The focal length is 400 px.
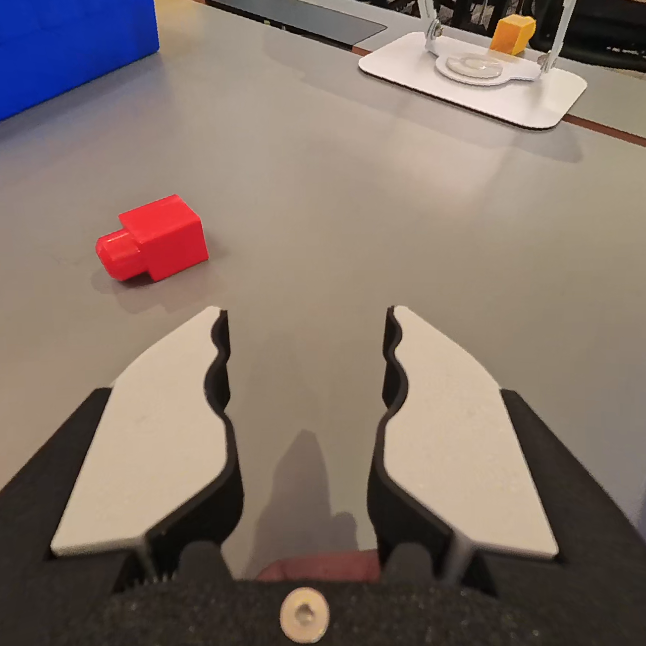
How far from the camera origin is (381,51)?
49.6 cm

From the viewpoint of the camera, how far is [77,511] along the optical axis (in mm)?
62

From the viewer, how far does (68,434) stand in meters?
0.076

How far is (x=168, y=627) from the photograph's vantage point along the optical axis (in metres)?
0.046

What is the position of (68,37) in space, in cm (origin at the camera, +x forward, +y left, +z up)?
(36.5, 23.2, 25.8)

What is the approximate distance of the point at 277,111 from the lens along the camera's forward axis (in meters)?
0.394

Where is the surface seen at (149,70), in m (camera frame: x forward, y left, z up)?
(0.431, 0.186, 0.268)

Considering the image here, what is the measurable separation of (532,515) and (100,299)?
239mm

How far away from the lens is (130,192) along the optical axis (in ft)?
0.976

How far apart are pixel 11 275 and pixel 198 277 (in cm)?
11.2

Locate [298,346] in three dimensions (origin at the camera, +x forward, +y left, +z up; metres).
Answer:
(0.222, 0.014, -0.014)

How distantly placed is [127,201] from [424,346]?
10.54 inches

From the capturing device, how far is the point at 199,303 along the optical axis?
0.772ft

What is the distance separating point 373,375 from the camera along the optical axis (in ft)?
0.701

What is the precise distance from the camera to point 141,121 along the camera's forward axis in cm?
36.4
